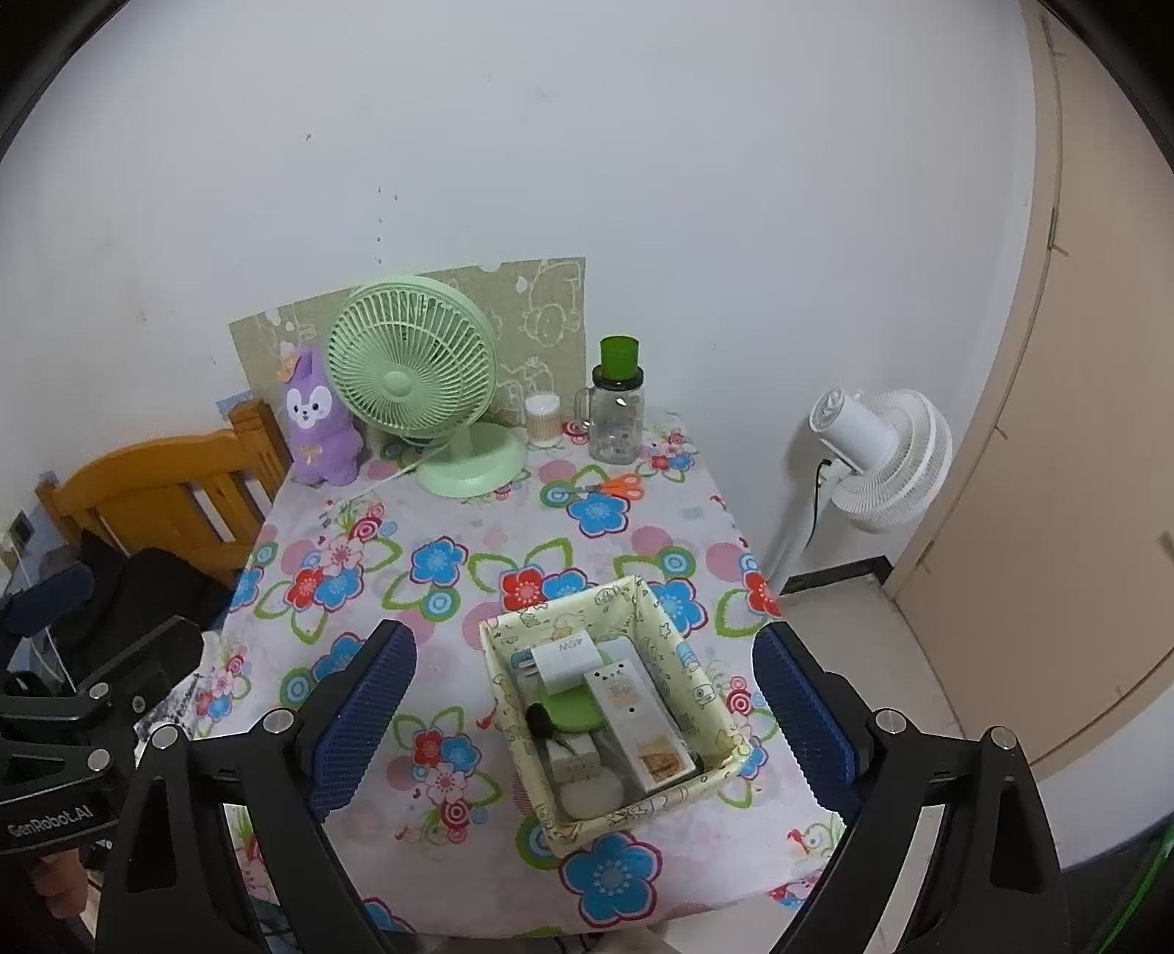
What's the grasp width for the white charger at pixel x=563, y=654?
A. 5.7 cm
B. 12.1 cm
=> A
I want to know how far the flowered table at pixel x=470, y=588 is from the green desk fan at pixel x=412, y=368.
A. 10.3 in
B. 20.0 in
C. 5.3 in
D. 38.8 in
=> A
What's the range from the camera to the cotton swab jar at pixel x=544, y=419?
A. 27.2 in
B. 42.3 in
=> A
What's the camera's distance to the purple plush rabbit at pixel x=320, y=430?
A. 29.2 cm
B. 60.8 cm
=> B
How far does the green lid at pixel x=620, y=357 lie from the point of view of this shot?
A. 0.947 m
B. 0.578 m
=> B
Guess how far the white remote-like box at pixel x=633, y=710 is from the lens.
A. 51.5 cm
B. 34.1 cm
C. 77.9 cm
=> B
